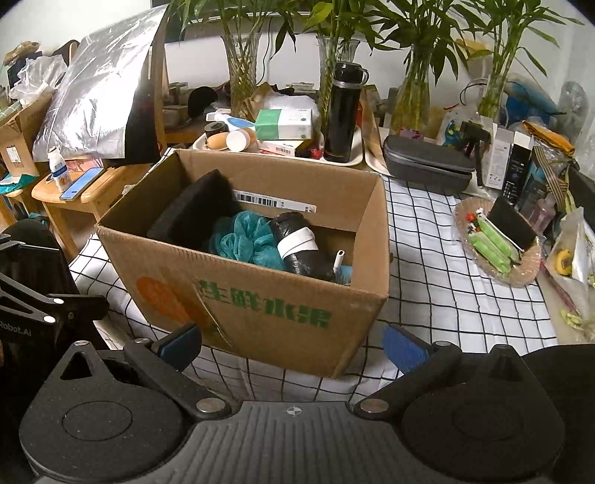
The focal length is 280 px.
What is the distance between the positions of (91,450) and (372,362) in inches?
12.82

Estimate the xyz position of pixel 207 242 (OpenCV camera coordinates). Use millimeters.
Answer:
(-96, -18, 299)

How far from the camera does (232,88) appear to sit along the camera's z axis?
67.4cm

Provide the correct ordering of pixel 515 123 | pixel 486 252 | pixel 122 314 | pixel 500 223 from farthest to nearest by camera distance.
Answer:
pixel 515 123 → pixel 500 223 → pixel 486 252 → pixel 122 314

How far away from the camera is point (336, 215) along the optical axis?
328mm

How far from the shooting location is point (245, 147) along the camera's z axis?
0.61m

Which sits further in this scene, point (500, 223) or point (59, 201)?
point (59, 201)

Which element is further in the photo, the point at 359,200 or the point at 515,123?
the point at 515,123

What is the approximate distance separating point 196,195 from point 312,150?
0.43m

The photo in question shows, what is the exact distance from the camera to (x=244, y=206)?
0.35m

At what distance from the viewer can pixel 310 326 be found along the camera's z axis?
0.22m

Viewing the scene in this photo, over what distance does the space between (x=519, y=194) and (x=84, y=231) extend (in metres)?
1.47

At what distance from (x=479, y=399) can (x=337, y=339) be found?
179mm

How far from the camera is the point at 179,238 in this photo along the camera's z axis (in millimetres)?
268

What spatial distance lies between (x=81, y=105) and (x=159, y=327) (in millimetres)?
809

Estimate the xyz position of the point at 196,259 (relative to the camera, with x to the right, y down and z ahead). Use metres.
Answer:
(-0.071, 0.000, 0.197)

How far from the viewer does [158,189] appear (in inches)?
11.79

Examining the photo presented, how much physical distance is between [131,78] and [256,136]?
443mm

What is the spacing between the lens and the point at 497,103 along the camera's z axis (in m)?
0.54

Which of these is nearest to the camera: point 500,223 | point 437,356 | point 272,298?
point 437,356

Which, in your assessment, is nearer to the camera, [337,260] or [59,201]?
[337,260]

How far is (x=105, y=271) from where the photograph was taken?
0.38 m

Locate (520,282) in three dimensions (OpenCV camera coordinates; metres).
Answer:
(0.417, 0.043, 0.387)
